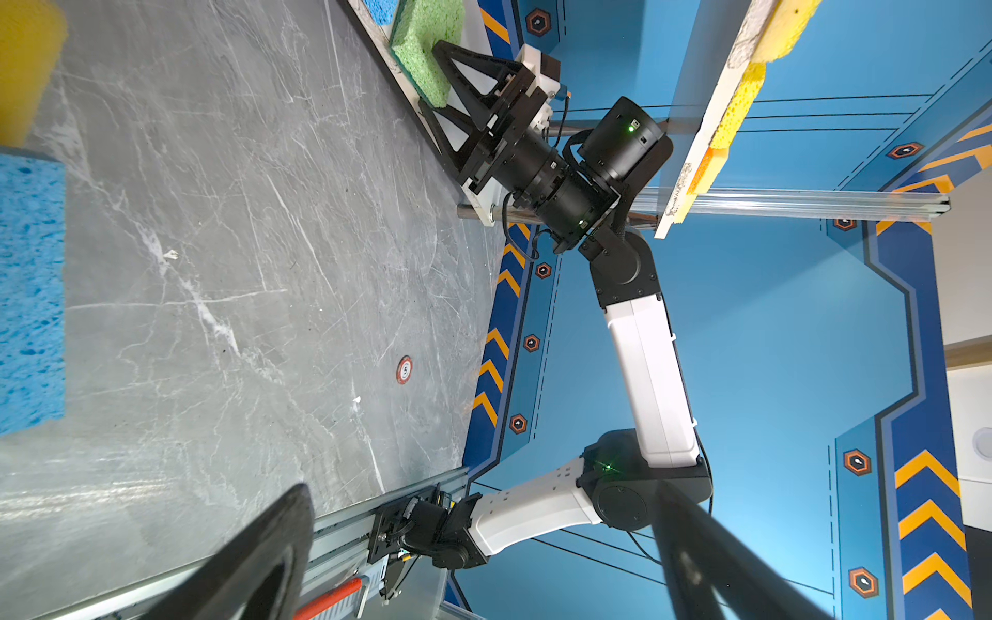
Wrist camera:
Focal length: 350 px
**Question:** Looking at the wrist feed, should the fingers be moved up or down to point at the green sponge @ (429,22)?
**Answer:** Up

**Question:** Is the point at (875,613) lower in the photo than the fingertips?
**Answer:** Yes

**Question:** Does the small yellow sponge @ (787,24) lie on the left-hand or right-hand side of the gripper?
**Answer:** Right

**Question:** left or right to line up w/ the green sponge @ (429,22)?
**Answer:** Left

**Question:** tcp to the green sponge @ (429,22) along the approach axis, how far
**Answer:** About 34.1 centimeters

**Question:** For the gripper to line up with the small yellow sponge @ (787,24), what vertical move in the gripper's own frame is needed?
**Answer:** 13.7 centimeters up

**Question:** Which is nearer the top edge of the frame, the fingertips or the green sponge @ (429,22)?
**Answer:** The green sponge @ (429,22)

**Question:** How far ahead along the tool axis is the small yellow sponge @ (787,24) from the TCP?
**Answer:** About 20.6 centimeters

